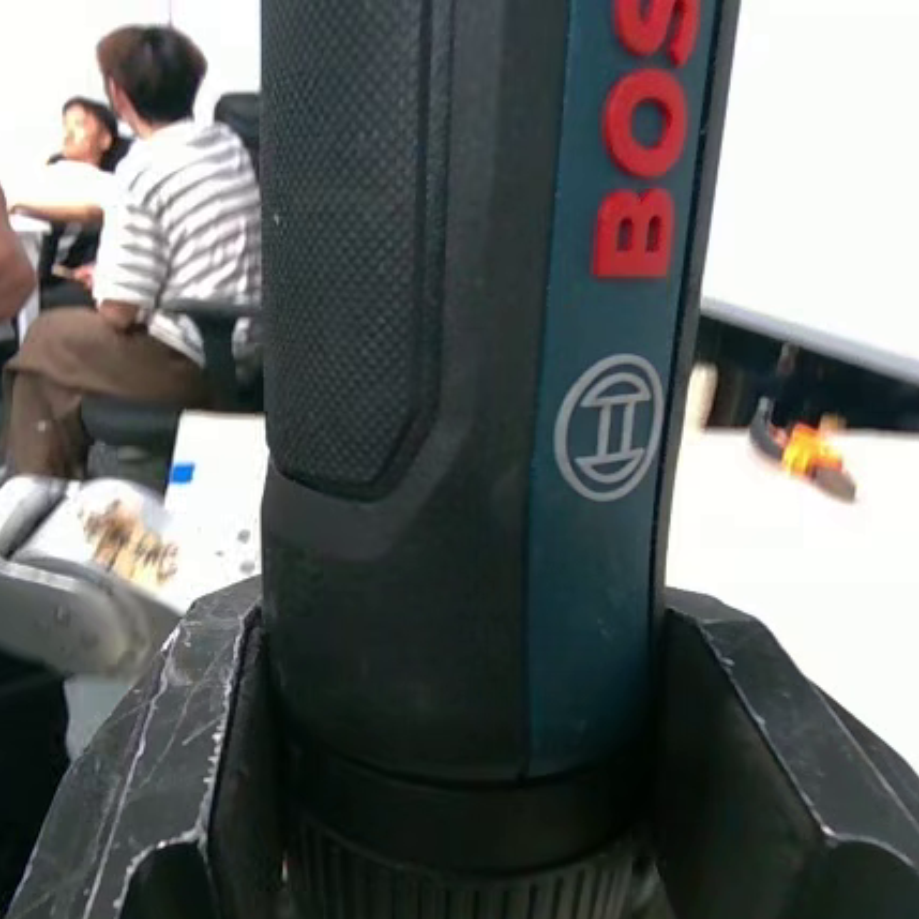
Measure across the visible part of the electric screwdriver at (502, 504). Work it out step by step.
Real size ≈ 3.4 cm
Edges: (264, 504), (667, 504)
Size in pixels = 667 − 264 = 403 px
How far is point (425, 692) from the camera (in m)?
0.069
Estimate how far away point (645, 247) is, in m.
0.062
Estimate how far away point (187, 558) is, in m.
0.272
